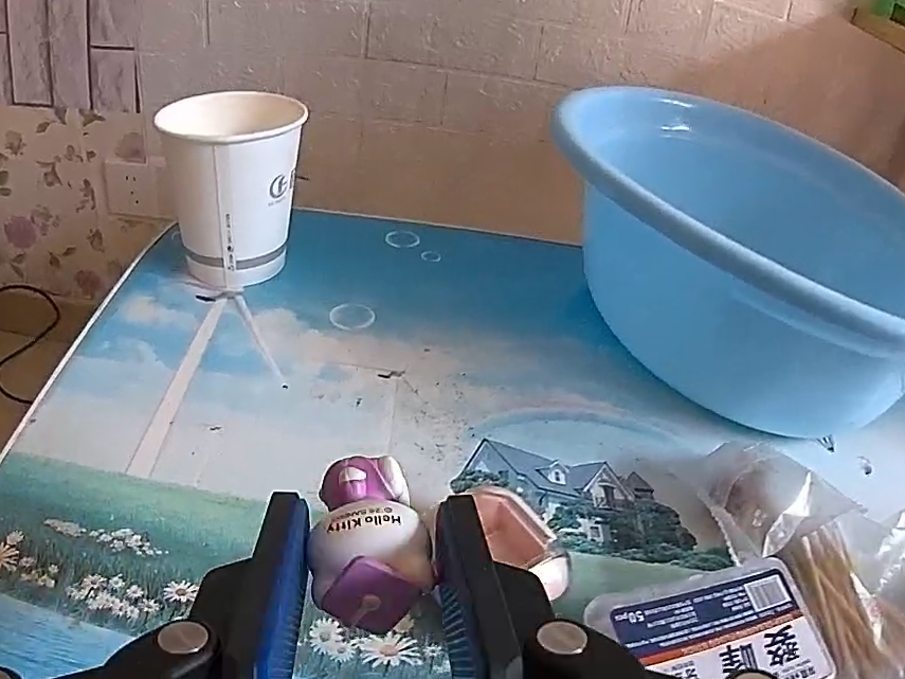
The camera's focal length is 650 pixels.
Operator: If this photo were turned upside down, would the small rounded Hello Kitty bottle at 372,564 show up to the right or left of the white paper cup at 230,147?
Robot: left
Operator: A graduated filter darkens the photo progressively toward its bottom edge. Which of the white paper cup at 230,147 or the small rounded Hello Kitty bottle at 372,564 gets darkened more?
Robot: the small rounded Hello Kitty bottle
Operator: Counting items across the picture from one side, which side, left or right, should you count from for the small rounded Hello Kitty bottle at 372,564 to be counted before the white paper cup at 230,147?
Robot: right
Operator: Leaving out the nearer of the small rounded Hello Kitty bottle at 372,564 and the white paper cup at 230,147 to the camera, is the small rounded Hello Kitty bottle at 372,564 the one left?
Robot: no
Operator: Which direction, right or left, would you tug the smooth light-blue plastic basin at 759,267 to get it nearer the middle of the image?
Robot: left
Operator: If two balls were rolled at equal speed straight from the camera, one to the small rounded Hello Kitty bottle at 372,564 and one to the white paper cup at 230,147, which object would be hit later, the small rounded Hello Kitty bottle at 372,564 or the white paper cup at 230,147?
Robot: the white paper cup
